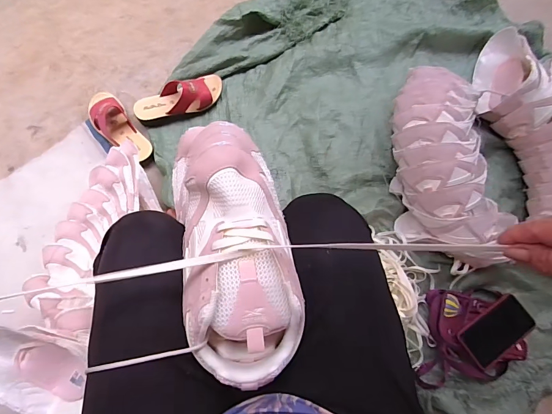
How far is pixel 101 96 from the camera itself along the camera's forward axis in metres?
0.846

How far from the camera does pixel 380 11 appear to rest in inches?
39.88

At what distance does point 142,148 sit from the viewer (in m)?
0.802

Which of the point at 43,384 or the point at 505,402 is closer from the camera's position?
the point at 43,384

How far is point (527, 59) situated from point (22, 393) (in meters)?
1.171

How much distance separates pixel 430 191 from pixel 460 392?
1.337 feet

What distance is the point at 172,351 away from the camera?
13.20 inches

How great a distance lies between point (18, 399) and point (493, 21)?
1.387m

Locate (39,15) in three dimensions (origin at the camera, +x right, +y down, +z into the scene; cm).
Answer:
(-65.9, -53.2, 92.8)

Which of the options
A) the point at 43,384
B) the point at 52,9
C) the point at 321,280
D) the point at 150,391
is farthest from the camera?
the point at 52,9

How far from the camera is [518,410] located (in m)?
0.728

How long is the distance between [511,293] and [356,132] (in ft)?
1.613

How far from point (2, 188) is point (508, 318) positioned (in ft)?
3.823

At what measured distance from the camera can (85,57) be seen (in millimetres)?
902

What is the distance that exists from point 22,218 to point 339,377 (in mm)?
781

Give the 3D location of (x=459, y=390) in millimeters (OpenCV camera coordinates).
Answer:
(364, 367, 740)

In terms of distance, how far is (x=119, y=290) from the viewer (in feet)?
1.153

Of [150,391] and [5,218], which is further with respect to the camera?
[5,218]

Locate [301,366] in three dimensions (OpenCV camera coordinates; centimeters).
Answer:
(2.5, 16.5, 36.9)

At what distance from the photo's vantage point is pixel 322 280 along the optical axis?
0.392m

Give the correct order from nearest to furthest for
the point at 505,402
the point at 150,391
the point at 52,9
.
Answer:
the point at 150,391
the point at 505,402
the point at 52,9

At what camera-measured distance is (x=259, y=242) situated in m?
0.349

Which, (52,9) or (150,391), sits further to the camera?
(52,9)
